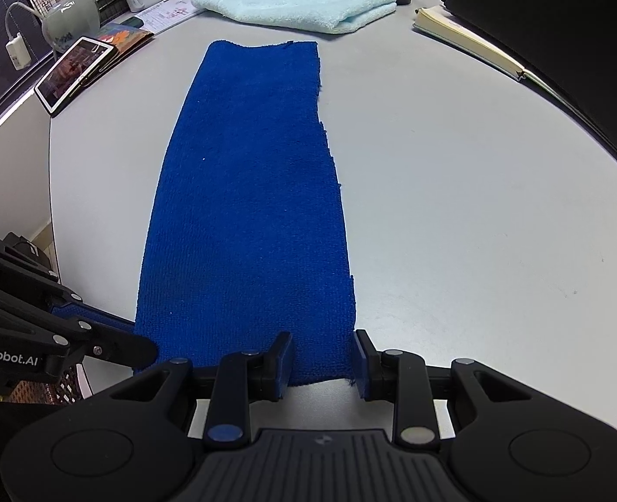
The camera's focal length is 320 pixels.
What depth does the camera see the folded pale-green towel near (297, 0) at? -> About 347mm
what depth is the grey table near (475, 206) at -> About 201mm
Which of the tablet near (76, 72) and the blue towel near (249, 206) is the camera farther from? -> The tablet
what's the real distance the grey table near (475, 206) to the folded pale-green towel near (297, 0) -> About 367mm
how far apart the tablet near (76, 72) and pixel (206, 356) -> About 484mm
Tell me the distance from the viewpoint to the open notebook near (462, 39). -> About 281mm
whether pixel (379, 377) is farther from the viewer than pixel (226, 396) -> Yep
Which is closer: pixel (206, 356), pixel (355, 175)? -> Pixel (206, 356)
